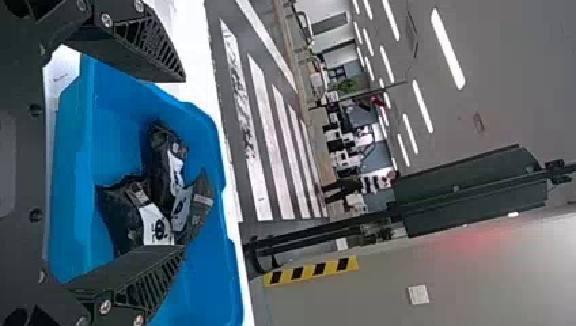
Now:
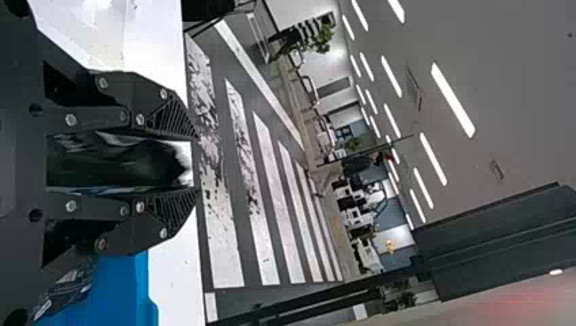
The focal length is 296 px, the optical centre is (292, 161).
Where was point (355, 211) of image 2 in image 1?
[343, 153]
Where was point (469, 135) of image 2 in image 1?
[459, 86]
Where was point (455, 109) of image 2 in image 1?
[449, 59]
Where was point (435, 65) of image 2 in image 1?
[435, 12]
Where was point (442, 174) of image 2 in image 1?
[429, 122]
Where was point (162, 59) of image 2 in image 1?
[196, 52]
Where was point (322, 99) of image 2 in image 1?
[317, 37]
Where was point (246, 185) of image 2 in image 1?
[243, 130]
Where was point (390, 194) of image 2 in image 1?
[378, 138]
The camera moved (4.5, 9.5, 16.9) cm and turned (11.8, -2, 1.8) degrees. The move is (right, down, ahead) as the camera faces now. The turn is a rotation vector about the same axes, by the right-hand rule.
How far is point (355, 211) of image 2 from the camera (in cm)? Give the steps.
In image 1: (343, 153)
Lens distortion: small
With the camera's turn undone = (343, 153) rotated by (-11.8, 2, -1.8) degrees = (355, 213)
Disparity in y = 213 - 211 = 2 px, too small to triangulate
Depth by eye ≈ 960.6 cm
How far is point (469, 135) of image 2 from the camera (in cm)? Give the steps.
In image 1: (459, 86)
Lens distortion: small
With the camera's turn undone = (459, 86) rotated by (-11.8, 2, -1.8) degrees = (466, 142)
Disparity in y = 142 - 135 = 7 px, too small to triangulate
Depth by eye ≈ 418.2 cm
